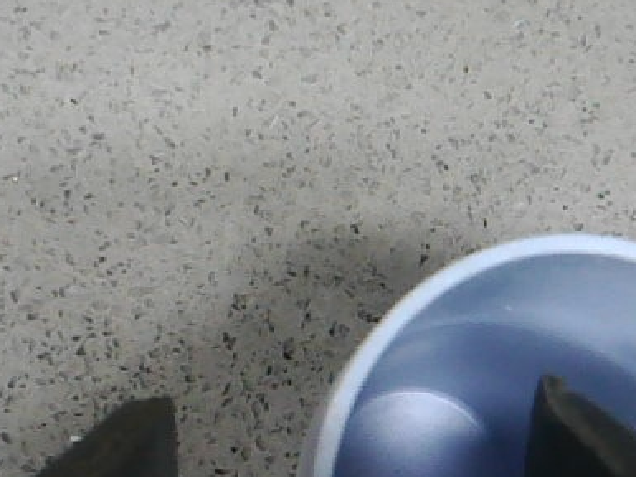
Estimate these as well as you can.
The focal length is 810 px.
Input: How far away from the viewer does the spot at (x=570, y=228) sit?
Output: Around 230 millimeters.
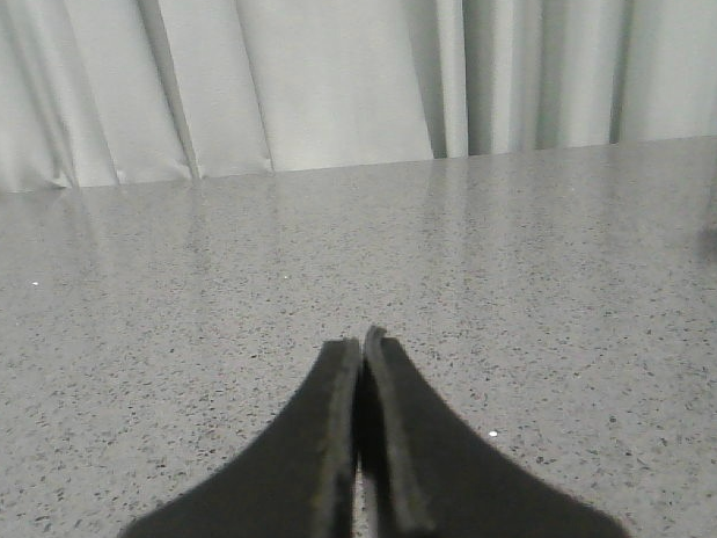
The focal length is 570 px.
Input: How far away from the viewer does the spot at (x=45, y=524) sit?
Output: Around 211 millimeters.
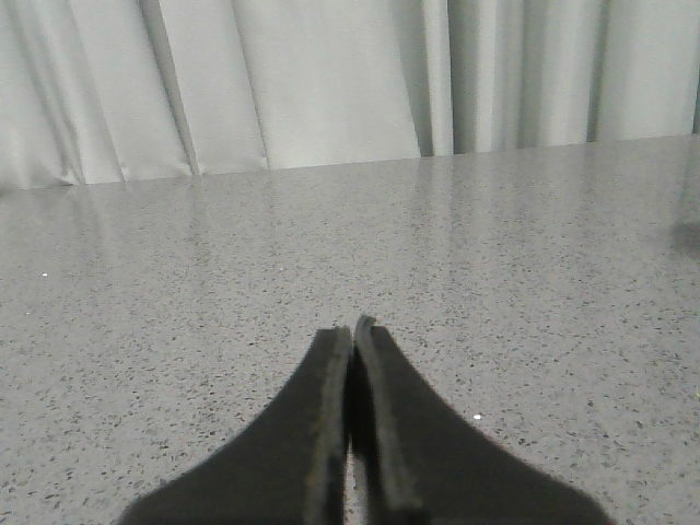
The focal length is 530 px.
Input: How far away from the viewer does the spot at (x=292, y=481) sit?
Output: Around 62 millimeters.
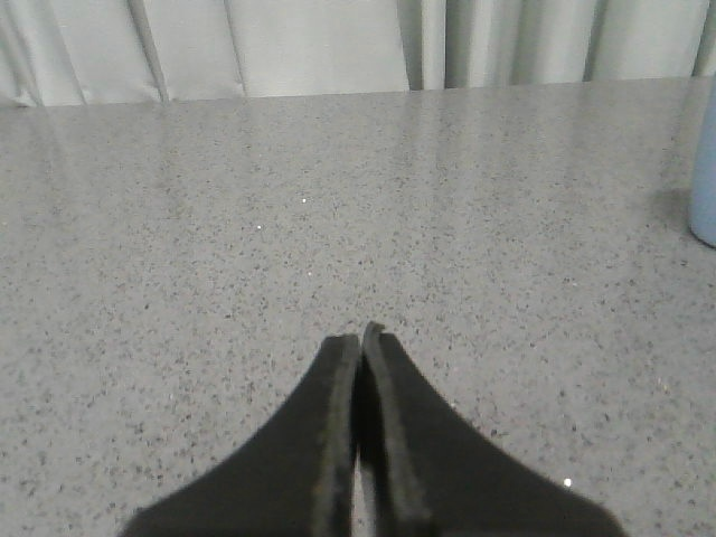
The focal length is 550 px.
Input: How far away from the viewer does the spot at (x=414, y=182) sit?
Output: Around 440 millimeters.
